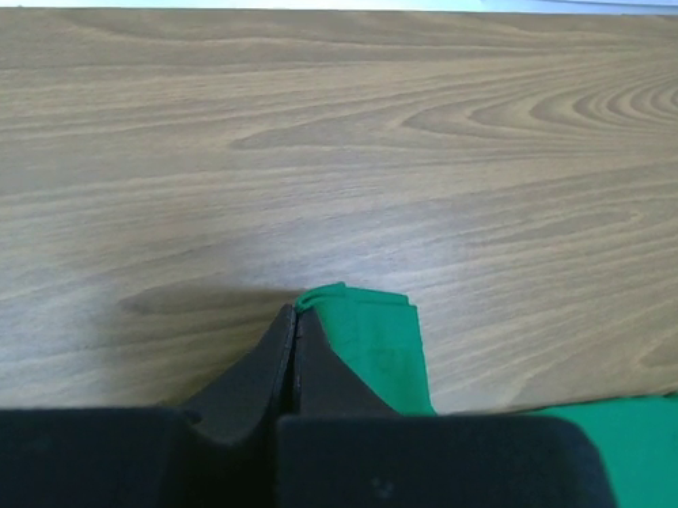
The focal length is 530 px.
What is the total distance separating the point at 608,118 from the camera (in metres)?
0.356

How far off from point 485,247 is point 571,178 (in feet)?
0.265

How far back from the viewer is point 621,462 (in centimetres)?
33.3

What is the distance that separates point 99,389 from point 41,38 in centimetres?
16.0

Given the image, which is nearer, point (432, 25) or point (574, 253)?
point (432, 25)

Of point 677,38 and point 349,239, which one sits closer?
point 349,239

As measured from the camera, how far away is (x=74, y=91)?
23.7cm

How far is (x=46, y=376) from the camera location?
225mm

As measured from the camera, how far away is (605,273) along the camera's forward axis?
1.133 ft

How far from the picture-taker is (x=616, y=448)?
33.3 cm

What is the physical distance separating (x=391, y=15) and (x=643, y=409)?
0.290 metres

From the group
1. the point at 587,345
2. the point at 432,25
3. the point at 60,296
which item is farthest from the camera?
the point at 587,345

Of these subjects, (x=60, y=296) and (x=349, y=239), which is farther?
(x=349, y=239)

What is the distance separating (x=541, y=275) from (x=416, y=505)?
319 mm

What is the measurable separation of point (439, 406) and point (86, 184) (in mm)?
214

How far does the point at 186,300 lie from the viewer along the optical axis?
0.817ft

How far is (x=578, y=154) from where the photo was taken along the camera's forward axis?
0.344 metres

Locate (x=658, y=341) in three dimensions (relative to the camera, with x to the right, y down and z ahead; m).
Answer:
(0.212, 0.058, 0.358)

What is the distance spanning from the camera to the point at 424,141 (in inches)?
11.91

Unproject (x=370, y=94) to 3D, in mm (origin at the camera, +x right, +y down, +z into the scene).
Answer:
(17, -88, 292)

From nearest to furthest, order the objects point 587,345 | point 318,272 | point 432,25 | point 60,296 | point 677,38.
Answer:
point 60,296
point 318,272
point 432,25
point 587,345
point 677,38

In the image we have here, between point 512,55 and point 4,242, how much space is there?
0.298 metres

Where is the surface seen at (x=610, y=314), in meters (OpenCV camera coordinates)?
(0.174, 0.039, 0.345)
